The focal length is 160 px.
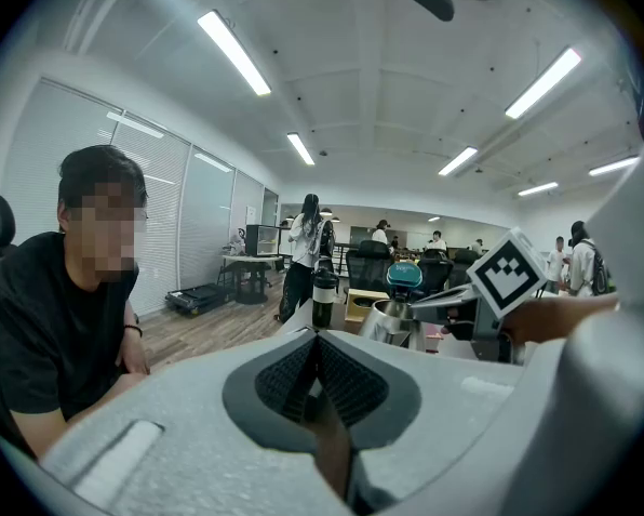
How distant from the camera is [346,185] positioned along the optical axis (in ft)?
14.28

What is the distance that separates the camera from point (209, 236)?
2419 millimetres

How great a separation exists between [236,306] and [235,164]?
2.62 metres

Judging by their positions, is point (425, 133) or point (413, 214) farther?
point (413, 214)

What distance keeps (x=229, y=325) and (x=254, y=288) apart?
92.2cm

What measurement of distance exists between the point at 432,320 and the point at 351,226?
510.4cm

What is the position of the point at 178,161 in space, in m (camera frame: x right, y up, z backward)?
(-1.980, 1.318, -1.598)

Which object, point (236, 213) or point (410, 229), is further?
point (410, 229)

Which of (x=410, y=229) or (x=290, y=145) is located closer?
(x=290, y=145)

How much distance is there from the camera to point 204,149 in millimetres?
1941

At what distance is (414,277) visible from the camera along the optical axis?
1.131 feet

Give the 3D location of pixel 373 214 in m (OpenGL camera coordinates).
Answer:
(1.614, 1.353, -4.903)

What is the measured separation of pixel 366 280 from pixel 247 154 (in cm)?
345.8

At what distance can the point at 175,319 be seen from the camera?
5.020 ft

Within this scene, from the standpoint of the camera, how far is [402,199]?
13.522ft

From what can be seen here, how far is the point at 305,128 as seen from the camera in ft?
10.23

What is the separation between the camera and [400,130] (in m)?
2.89

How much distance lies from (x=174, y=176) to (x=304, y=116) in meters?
2.84

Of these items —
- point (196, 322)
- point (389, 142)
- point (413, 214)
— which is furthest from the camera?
point (413, 214)

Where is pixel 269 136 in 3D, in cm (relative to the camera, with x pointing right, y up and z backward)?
(-125.1, 290.3, -325.1)

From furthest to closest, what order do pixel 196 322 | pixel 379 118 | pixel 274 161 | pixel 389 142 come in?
pixel 274 161 → pixel 389 142 → pixel 379 118 → pixel 196 322

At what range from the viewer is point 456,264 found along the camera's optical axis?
1.73 m

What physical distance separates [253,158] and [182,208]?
6.803 ft
